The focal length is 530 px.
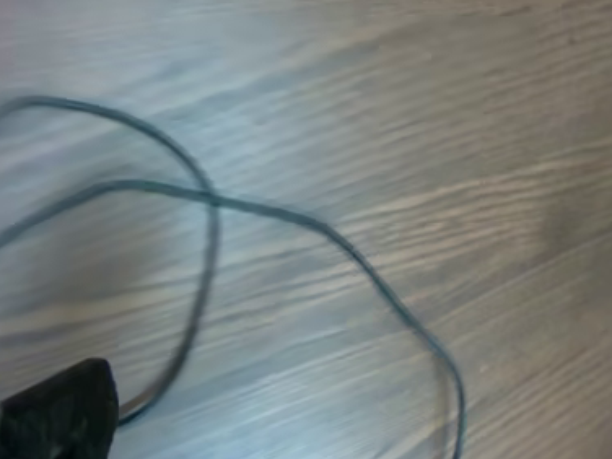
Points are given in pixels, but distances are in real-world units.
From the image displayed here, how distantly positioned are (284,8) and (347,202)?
13.4cm

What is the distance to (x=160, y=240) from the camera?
0.331 metres

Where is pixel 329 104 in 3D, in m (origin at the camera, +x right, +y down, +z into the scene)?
(0.017, -0.084, 0.354)

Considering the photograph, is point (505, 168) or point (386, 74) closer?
point (386, 74)

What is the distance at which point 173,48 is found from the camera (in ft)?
1.078

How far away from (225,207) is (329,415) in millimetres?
155

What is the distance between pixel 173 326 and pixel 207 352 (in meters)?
0.026

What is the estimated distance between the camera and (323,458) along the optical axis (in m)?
0.362

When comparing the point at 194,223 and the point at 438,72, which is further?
the point at 438,72

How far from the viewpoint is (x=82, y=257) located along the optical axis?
32.1cm

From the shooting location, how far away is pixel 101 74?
320mm

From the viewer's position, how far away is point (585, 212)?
1.351 feet

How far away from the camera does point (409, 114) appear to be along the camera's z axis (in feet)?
1.209

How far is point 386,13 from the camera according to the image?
36.2 centimetres

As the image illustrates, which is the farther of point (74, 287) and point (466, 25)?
point (466, 25)

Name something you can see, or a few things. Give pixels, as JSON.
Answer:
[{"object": "lone cable", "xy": [212, 201]}]

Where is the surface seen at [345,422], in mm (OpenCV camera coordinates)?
(28, 131, 365)

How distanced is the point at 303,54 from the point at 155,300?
0.592 ft
